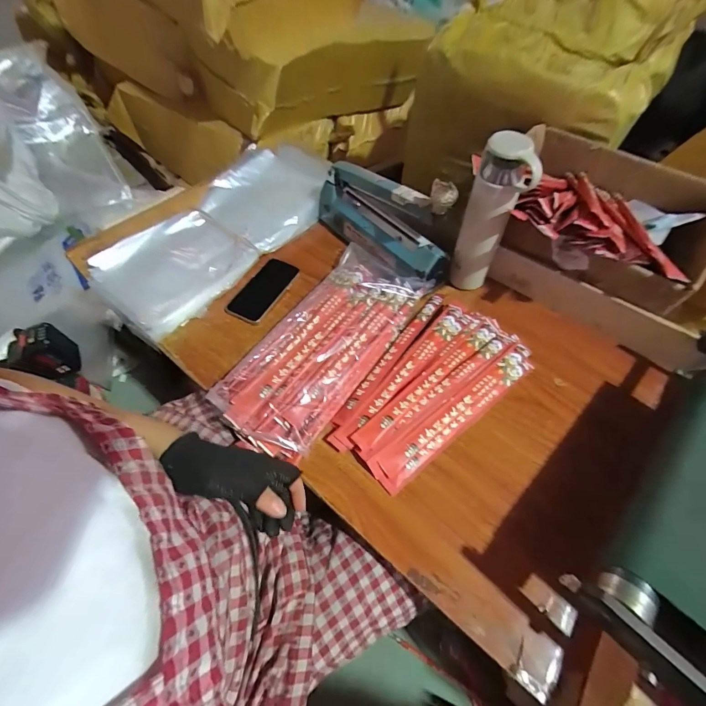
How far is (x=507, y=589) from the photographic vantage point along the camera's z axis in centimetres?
39.8

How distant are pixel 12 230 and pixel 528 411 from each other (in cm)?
123.5

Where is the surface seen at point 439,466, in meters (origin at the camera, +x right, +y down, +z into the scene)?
(0.118, 0.155, 0.471)

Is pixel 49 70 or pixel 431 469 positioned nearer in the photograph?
pixel 431 469

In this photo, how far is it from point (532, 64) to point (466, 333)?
59.4 cm

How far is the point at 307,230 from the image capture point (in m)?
0.71

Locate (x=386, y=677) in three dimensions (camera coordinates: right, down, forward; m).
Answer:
(0.070, 0.667, 0.709)

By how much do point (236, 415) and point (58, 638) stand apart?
0.30 metres

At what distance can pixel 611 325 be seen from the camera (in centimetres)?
58.1

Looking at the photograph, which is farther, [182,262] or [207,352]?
[182,262]

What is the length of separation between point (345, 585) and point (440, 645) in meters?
0.44

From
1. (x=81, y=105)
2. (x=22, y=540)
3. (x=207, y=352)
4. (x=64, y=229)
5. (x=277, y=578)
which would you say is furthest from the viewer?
(x=81, y=105)

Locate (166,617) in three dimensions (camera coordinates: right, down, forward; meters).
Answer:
(-0.111, 0.157, 0.205)

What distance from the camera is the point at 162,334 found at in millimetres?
578

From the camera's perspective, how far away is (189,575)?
233mm

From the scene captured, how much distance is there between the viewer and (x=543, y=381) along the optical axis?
21.24 inches

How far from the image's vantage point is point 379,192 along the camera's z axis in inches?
23.41

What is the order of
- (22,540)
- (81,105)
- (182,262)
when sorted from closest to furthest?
(22,540) < (182,262) < (81,105)

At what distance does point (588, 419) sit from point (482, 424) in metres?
0.19

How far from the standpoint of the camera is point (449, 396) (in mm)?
507

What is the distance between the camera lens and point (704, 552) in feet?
1.49

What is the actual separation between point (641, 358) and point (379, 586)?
534 mm
